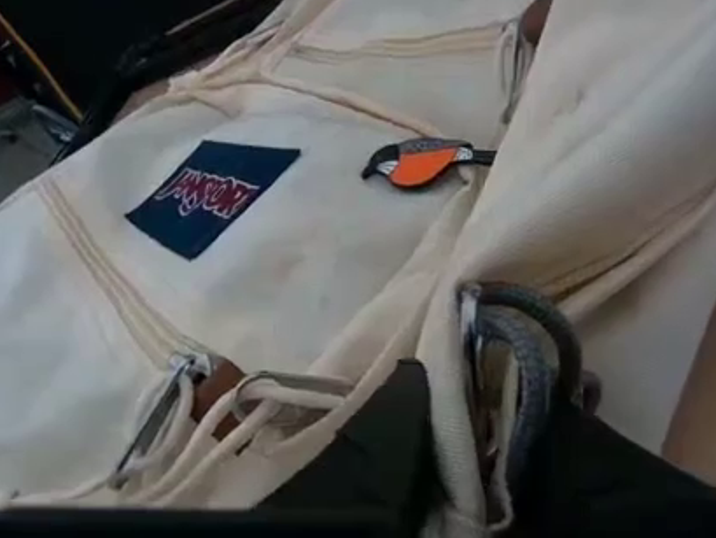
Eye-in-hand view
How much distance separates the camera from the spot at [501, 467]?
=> 8.1 centimeters.
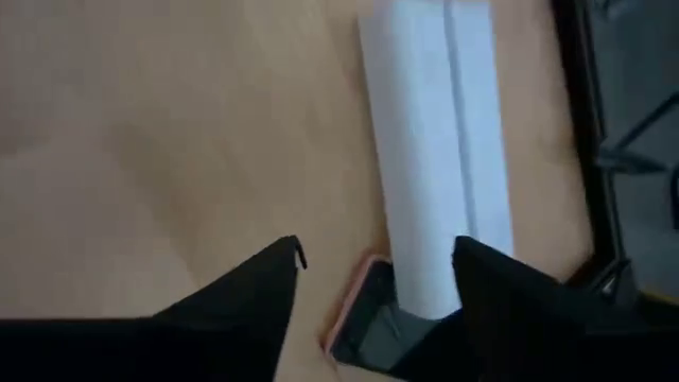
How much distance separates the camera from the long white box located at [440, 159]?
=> 20.7 centimeters.
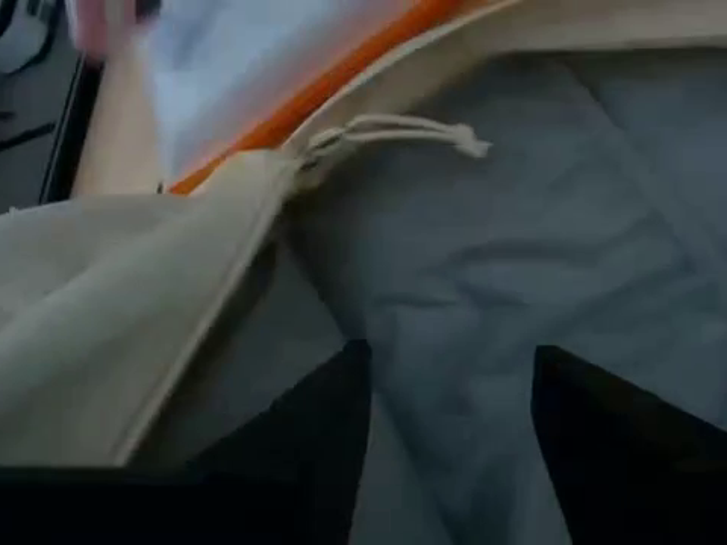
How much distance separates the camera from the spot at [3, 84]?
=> 341.1 centimeters.
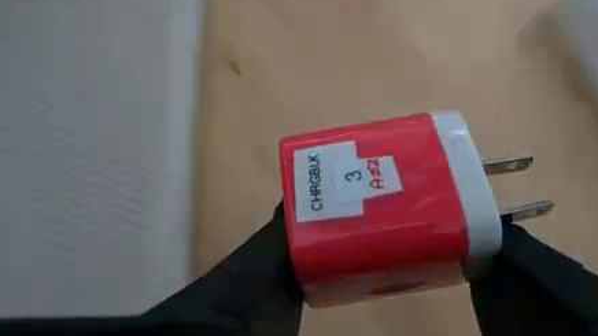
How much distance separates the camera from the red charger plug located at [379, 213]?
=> 8.0 centimeters.
